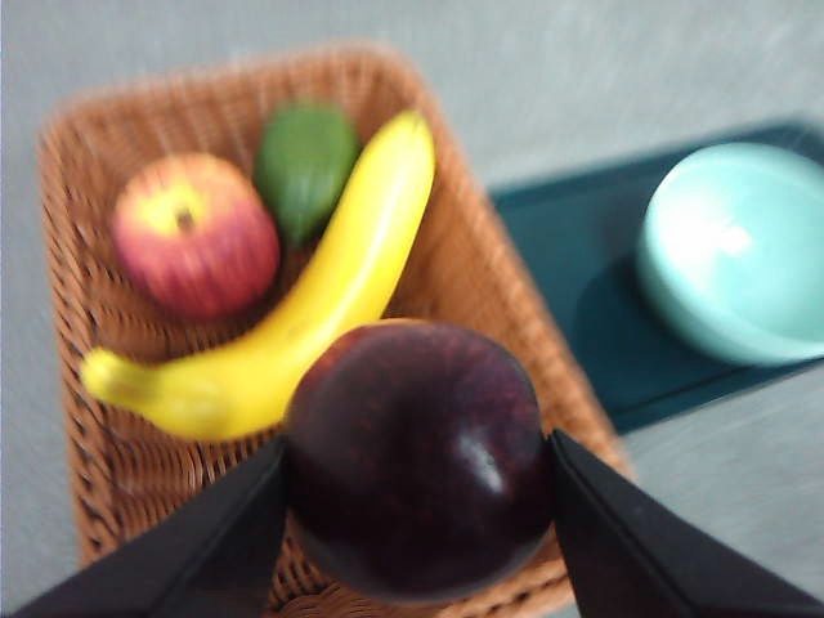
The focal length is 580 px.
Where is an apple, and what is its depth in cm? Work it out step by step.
Position in the image: (193, 231)
Endpoints: (129, 275), (259, 199)
Apparent size = √((259 - 129)² + (275 - 199)²) = 151 px
True size ≈ 6.4 cm
Depth = focal length × true size / apparent size = 580 × 6.4 / 151 = 24.6 cm
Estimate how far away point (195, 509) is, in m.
0.091
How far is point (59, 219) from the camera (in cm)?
26.5
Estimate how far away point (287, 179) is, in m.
0.289
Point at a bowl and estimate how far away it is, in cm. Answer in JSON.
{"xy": [730, 245], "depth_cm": 36.0}
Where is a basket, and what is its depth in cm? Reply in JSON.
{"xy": [133, 475], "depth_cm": 22.8}
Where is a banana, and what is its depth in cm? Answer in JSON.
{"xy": [229, 392], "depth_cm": 23.5}
